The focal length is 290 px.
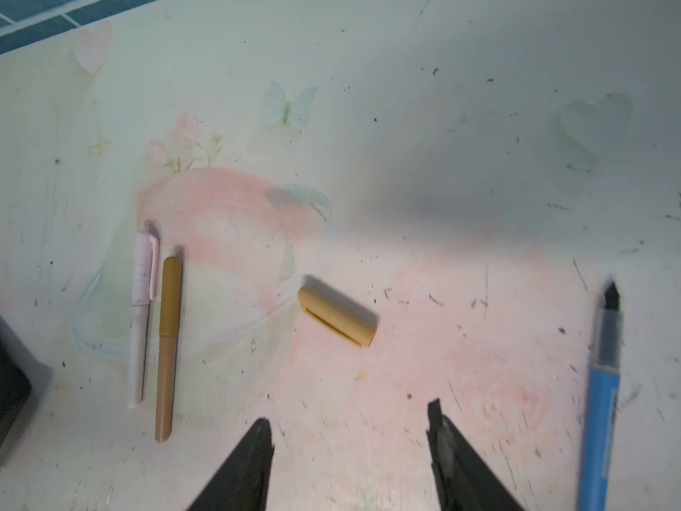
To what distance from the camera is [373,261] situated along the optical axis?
19.4cm

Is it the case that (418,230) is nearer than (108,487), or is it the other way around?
(418,230)

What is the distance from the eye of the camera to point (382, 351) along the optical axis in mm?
187

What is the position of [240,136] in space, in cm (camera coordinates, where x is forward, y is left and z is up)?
(23.5, 7.9, 8.8)

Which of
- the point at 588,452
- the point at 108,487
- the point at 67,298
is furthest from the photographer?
the point at 67,298

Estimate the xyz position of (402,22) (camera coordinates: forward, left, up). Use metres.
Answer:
(0.201, -0.043, 0.148)

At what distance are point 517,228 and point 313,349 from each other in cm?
15.0

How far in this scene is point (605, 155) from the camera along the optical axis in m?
0.159

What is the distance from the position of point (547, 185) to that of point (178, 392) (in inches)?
11.78

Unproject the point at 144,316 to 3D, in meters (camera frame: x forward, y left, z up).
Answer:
(0.244, 0.164, -0.049)

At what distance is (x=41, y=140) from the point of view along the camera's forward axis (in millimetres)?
309

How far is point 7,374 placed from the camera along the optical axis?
0.280 m

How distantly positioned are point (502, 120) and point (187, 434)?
0.312 m

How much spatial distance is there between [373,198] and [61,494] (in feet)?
1.254

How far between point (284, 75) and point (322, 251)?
132mm

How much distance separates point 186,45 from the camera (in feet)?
0.849

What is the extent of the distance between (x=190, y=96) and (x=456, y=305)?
10.39 inches

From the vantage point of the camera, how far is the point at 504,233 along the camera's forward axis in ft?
0.563

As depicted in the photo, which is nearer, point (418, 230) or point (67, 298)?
point (418, 230)

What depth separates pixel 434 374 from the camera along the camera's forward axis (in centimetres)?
17.7

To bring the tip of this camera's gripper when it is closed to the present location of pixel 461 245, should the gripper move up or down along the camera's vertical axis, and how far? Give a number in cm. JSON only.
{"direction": "up", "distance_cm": 6.0}

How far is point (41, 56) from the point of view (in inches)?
12.52

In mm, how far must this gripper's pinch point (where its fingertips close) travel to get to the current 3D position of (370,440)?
112

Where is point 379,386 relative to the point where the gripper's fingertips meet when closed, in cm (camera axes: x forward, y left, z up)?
(9.4, -2.5, -2.7)

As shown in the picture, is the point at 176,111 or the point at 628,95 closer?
the point at 628,95

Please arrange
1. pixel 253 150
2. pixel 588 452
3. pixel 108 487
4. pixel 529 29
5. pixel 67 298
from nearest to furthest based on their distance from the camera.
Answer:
pixel 588 452
pixel 529 29
pixel 253 150
pixel 108 487
pixel 67 298

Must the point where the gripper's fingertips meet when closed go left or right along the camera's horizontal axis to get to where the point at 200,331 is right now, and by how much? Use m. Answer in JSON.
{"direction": "left", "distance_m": 0.114}
